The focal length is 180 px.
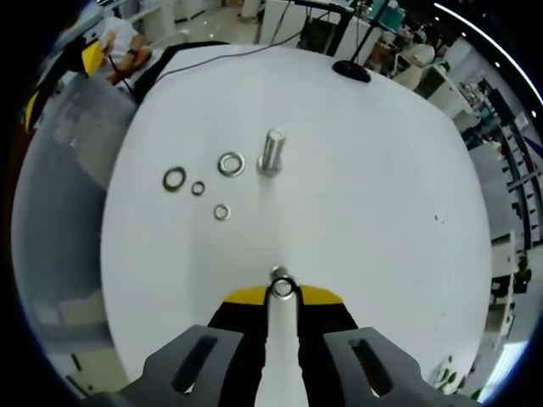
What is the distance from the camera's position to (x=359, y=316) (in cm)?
19.0

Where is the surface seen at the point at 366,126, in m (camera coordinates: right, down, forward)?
(0.169, -0.153, 0.287)

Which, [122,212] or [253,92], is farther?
[253,92]

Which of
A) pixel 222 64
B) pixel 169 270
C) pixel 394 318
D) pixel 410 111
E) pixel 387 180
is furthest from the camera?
pixel 410 111

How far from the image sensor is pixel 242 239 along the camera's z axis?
19.7 cm

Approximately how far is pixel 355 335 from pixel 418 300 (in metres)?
0.284

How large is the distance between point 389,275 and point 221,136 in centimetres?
31.3

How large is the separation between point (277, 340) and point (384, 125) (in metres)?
0.418

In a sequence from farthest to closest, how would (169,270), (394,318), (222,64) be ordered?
(222,64) → (394,318) → (169,270)

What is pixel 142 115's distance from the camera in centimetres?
22.3

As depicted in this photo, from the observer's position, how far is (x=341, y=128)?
271 mm

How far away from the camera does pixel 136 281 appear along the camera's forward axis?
158 millimetres

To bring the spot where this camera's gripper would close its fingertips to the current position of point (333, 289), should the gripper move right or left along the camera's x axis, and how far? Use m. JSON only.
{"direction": "right", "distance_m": 0.064}

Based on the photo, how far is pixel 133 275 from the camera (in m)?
0.160

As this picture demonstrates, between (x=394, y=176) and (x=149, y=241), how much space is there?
0.381 meters

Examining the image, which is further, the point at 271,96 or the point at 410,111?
the point at 410,111

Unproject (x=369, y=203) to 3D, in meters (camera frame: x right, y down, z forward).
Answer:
(0.134, -0.006, 0.239)

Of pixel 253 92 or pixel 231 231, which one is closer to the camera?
pixel 231 231

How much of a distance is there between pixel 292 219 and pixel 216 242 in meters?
0.092

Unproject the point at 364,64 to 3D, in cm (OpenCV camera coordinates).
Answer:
(96.6, -159.0, 135.4)

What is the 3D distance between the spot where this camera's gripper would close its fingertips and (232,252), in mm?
86

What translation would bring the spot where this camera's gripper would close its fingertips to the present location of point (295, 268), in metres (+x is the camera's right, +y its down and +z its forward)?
(0.017, 0.008, 0.072)

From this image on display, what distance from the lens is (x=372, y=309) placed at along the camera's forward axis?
0.195 meters

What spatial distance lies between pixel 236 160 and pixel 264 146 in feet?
0.144

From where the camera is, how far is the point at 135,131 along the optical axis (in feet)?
0.697

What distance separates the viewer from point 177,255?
0.179m

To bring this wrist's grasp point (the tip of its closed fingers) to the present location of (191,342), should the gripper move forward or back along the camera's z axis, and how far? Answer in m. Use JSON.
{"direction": "back", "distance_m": 0.077}
